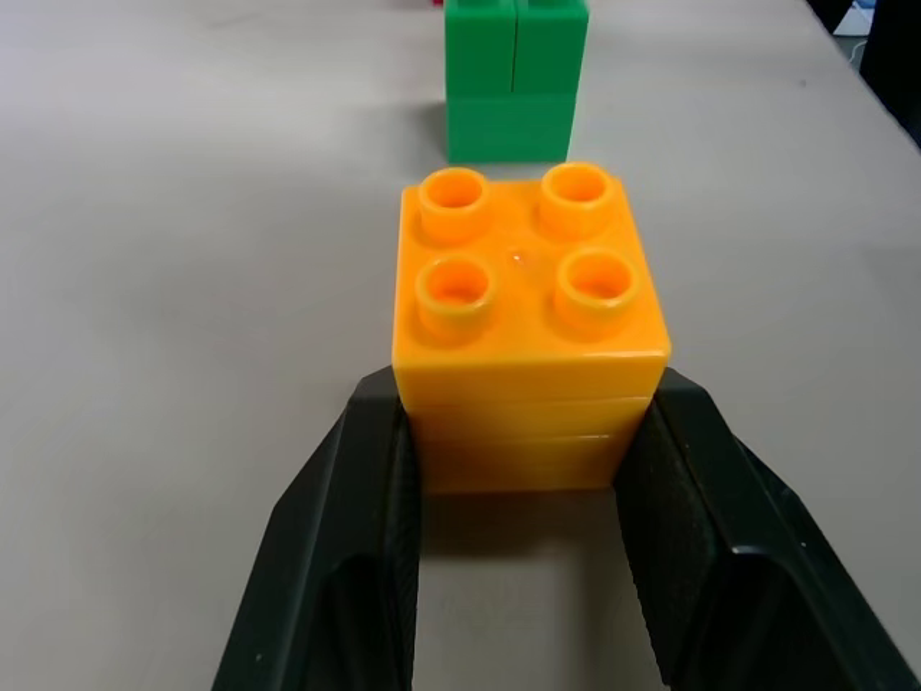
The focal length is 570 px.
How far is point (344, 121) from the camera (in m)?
0.165
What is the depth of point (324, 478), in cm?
6.9
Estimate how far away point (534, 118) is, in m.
0.138
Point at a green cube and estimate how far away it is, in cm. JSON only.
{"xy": [551, 25], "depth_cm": 12.2}
